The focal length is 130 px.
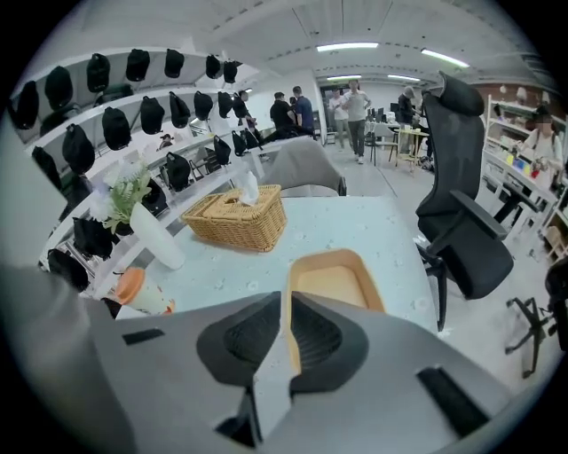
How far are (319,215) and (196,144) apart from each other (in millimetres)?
1155

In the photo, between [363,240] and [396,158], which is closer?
[363,240]

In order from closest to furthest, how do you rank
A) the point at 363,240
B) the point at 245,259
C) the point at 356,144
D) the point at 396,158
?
the point at 363,240, the point at 245,259, the point at 396,158, the point at 356,144

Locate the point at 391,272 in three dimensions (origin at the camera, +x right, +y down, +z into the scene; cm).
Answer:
(18.2, 8.0, 19.2)

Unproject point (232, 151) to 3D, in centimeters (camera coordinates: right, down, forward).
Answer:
(-57.1, -80.2, 125.0)

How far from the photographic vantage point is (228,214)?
0.275 meters

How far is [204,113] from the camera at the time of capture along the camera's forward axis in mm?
796

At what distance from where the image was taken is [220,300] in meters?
0.232

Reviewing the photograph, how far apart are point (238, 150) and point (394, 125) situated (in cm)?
438.9

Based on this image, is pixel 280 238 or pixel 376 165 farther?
pixel 376 165

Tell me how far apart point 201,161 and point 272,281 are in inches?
152.62

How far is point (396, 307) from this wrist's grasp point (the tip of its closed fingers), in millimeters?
190

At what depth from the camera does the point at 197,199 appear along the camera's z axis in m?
0.936

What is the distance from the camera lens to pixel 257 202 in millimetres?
277

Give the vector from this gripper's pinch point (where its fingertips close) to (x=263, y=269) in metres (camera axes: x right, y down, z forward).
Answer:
(-0.043, 0.035, 0.162)

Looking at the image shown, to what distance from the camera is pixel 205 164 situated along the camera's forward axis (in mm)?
3027

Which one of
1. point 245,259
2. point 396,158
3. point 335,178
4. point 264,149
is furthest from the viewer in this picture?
point 396,158

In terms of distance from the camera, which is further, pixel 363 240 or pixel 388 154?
pixel 388 154

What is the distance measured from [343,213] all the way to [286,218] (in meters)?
0.153

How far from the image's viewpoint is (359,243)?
256 millimetres

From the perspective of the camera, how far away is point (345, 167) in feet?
8.252

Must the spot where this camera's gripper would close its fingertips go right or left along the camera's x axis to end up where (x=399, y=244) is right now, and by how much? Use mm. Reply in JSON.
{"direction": "right", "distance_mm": 237}

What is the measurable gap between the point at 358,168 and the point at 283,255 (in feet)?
9.070

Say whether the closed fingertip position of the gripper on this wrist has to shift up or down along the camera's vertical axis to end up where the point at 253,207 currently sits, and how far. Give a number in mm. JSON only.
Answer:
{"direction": "up", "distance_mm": 94}

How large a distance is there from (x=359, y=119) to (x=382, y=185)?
5.335ft

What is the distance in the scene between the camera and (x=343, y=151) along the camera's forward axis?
350.5 centimetres

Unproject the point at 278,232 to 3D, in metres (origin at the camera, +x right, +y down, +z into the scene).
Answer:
(-0.021, 0.014, 0.317)
